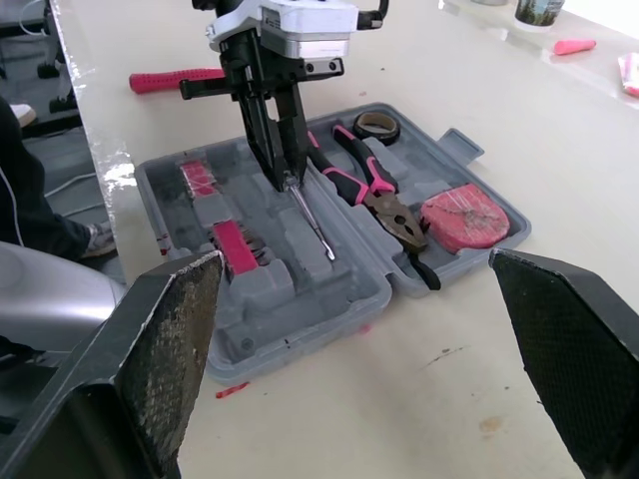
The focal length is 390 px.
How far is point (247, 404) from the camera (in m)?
0.209
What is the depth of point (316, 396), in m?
0.214
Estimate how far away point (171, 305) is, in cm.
7.0
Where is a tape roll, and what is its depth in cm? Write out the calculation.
Location: (377, 125)
Edge pixels: (355, 120), (399, 133)
Size in the image = √((399 − 355)² + (133 − 120)²) = 46 px
Actual size ≈ 4.3 cm
Depth = focal length × actual size ÷ size in the image = 390 × 4.3 ÷ 46 = 36.5 cm
